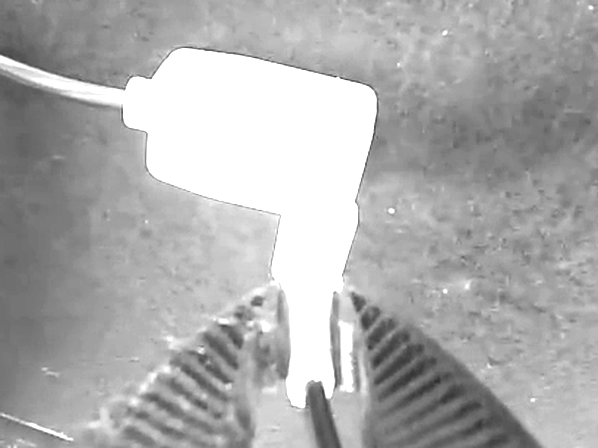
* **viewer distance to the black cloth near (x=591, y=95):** 0.147 m
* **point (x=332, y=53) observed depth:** 0.149 m
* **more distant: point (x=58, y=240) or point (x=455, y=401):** point (x=58, y=240)
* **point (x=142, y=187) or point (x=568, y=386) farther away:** point (x=568, y=386)
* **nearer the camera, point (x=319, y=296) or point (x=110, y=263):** point (x=319, y=296)
